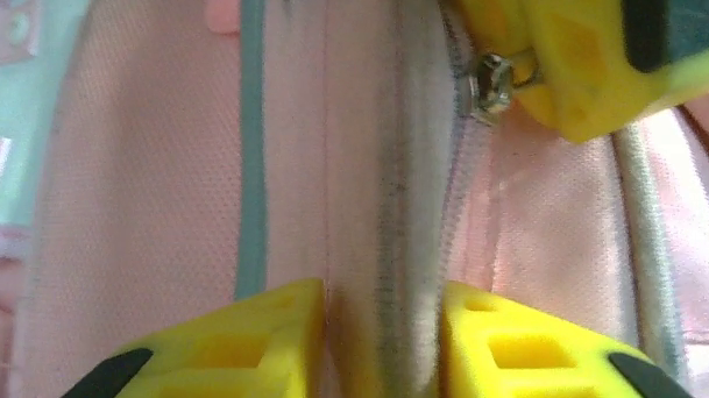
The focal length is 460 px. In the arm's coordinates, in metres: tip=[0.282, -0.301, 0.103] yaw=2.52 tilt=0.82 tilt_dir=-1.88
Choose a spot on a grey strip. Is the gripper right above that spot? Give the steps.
Grey strip: pixel (660, 333)
Going straight down, the gripper lands at: (377, 305)
Offset right in the image ≈ 0.052 m
Offset up in the image ≈ -0.005 m
Image right, in the arm's axes = (cos(yaw), sin(yaw)) = (cos(2.52), sin(2.52)) = (-0.813, 0.582)
Image up, in the arm's axes = (-sin(yaw), cos(yaw)) = (-0.582, -0.813)
Move = offset right · image right + offset up · image up = 0.052 · (-0.813, 0.582) + (-0.005) · (-0.582, -0.813) = (-0.039, 0.034) m
Goal = tip + move = (0.282, -0.301) + (-0.039, 0.034) = (0.243, -0.267) m
Length of the move = √((-0.039)² + 0.034²) = 0.052 m
Lined up (within 0.02 m)? 0.052 ≥ 0.02, so no
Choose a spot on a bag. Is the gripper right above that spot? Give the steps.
Bag: pixel (236, 120)
Going straight down, the gripper lands at: (377, 305)
Offset right in the image ≈ -0.035 m
Offset up in the image ≈ 0.042 m
Image right, in the arm's axes = (cos(yaw), sin(yaw)) = (cos(2.52), sin(2.52)) = (-0.813, 0.582)
Image up, in the arm's axes = (-sin(yaw), cos(yaw)) = (-0.582, -0.813)
Move = offset right · image right + offset up · image up = -0.035 · (-0.813, 0.582) + 0.042 · (-0.582, -0.813) = (0.004, -0.055) m
Goal = tip + move = (0.282, -0.301) + (0.004, -0.055) = (0.286, -0.356) m
Length of the move = √(0.004² + (-0.055)²) = 0.055 m
Lined up (within 0.02 m)? 0.055 ≥ 0.02, so no
